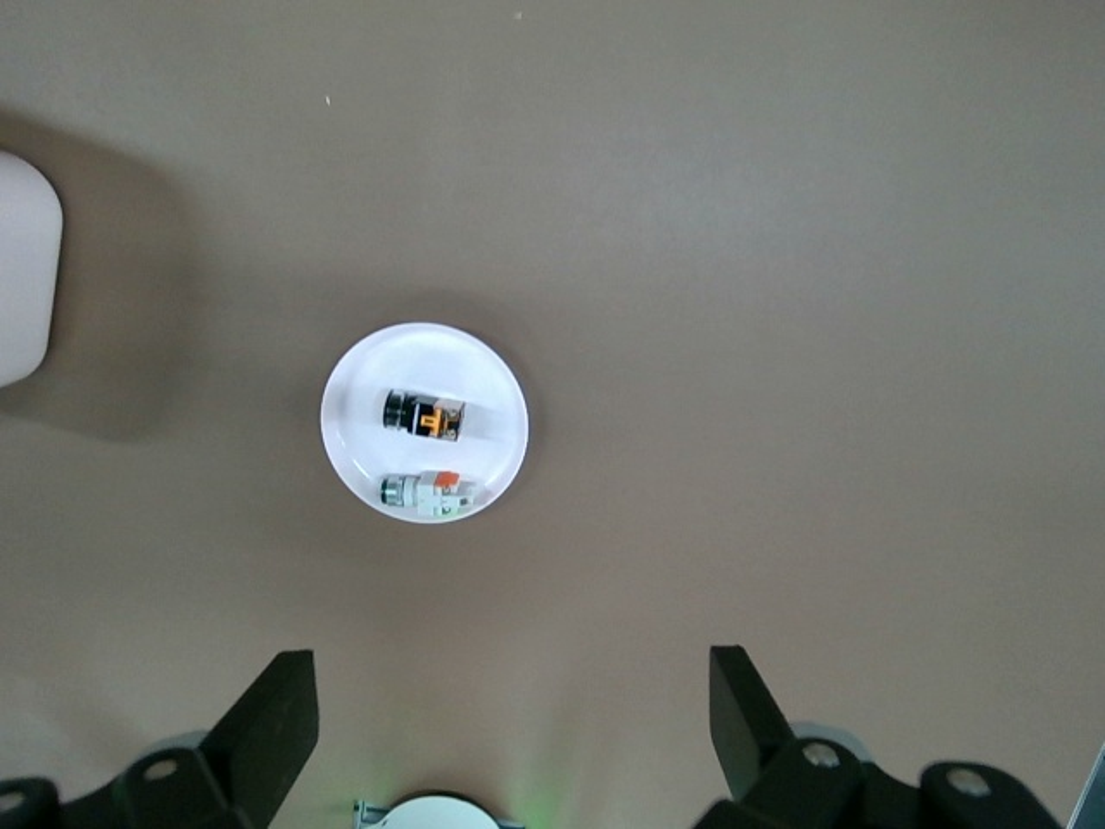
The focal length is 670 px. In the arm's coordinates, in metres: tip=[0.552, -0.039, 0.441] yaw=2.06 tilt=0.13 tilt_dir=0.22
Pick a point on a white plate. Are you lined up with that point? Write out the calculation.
White plate: pixel (423, 358)
Spot straight below the gripper: (556, 364)
Offset right in the picture ≈ -0.116 m
Offset up in the picture ≈ 0.008 m
Picture right, in the arm's axes = (cos(yaw), sin(yaw)) = (cos(2.06), sin(2.06)) = (-0.470, 0.883)
Picture up, in the arm's axes = (-sin(yaw), cos(yaw)) = (-0.883, -0.470)
Move = offset right * picture right + offset up * picture up = -0.116 * (-0.470, 0.883) + 0.008 * (-0.883, -0.470) = (0.047, -0.106) m
New position = tip + move = (0.552, -0.039) + (0.047, -0.106) = (0.599, -0.145) m
Distance to move = sqrt(0.047^2 + (-0.106)^2) = 0.116 m
Lined up (within 0.02 m)? 0.116 >= 0.02, so no
